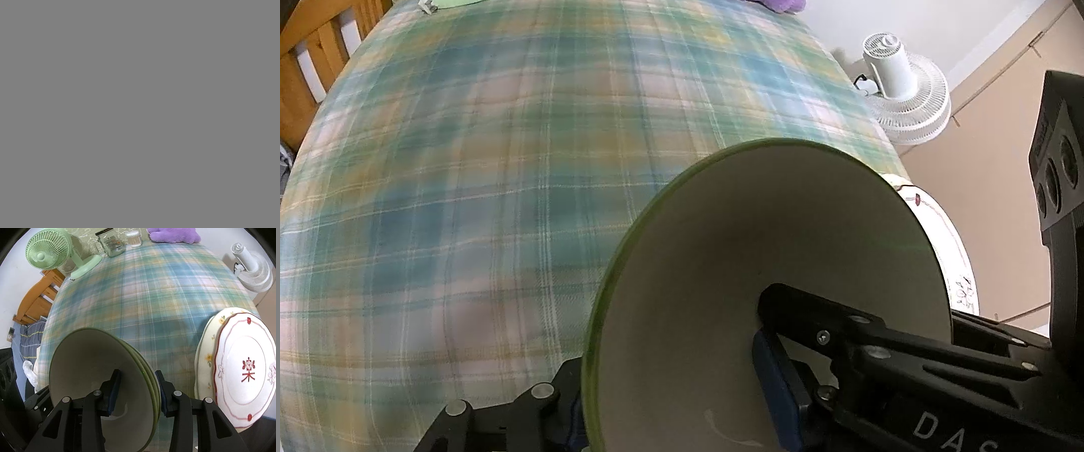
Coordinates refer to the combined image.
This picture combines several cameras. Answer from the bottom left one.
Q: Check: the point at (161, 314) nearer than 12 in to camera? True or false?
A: True
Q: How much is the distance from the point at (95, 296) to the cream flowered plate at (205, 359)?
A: Roughly 11.3 in
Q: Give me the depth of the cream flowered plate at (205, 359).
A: Roughly 4.4 in
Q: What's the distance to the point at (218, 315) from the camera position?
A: Roughly 4.7 in
